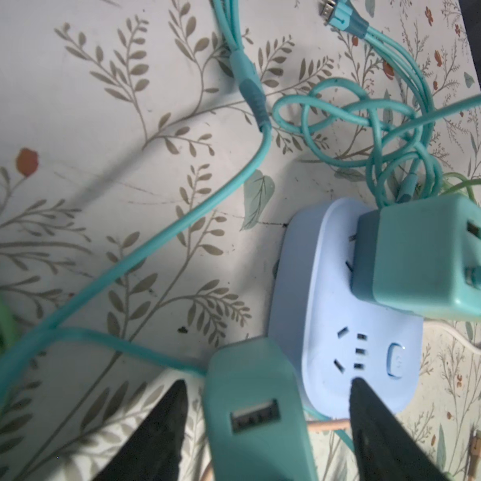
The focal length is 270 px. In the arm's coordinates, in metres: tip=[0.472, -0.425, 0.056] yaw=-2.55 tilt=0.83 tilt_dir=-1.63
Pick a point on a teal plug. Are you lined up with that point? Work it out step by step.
Teal plug: pixel (253, 406)
Spot straight below the gripper: (265, 396)
Error right in the picture ≈ -0.011 m
Error up in the picture ≈ 0.002 m
Picture right, in the arm's axes = (cos(yaw), sin(yaw)) = (cos(-2.55), sin(-2.55)) = (-0.830, -0.558)
Picture up, in the arm's axes = (-sin(yaw), cos(yaw)) = (0.558, -0.830)
Move = error right × picture right + error up × picture up = -0.011 × (-0.830, -0.558) + 0.002 × (0.558, -0.830) = (0.010, 0.004) m
New position = tip + move = (0.472, -0.425) + (0.010, 0.004) = (0.482, -0.421) m
Distance to move = √(0.010² + 0.004²) = 0.011 m
Lined up (within 0.02 m)? 0.011 < 0.02, so yes
